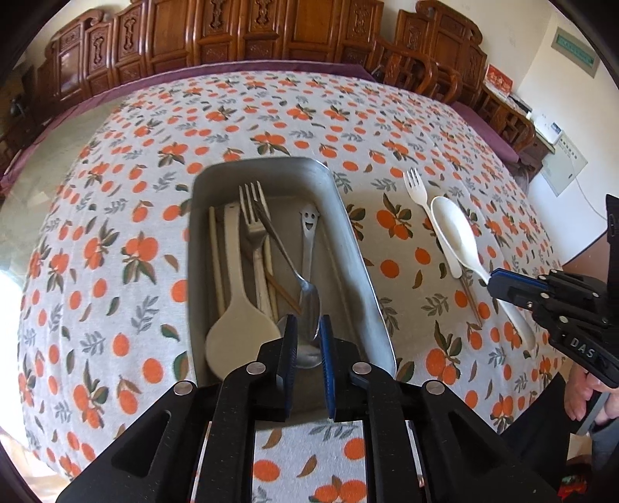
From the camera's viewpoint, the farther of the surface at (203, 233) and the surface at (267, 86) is the surface at (267, 86).
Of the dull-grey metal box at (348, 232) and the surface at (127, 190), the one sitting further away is the surface at (127, 190).
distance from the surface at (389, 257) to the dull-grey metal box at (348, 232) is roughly 0.077 m
